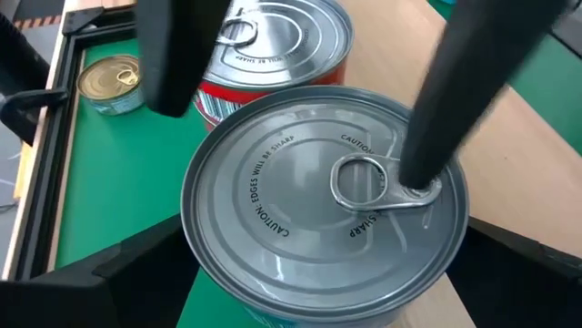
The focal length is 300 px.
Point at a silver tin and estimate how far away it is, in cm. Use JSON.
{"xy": [308, 219], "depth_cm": 7.9}
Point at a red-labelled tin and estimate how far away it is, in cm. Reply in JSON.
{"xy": [226, 98], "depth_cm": 12.7}
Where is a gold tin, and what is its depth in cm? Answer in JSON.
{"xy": [110, 82], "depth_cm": 38.8}
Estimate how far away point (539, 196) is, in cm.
15.6
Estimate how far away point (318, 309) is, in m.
0.066
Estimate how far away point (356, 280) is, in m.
0.070
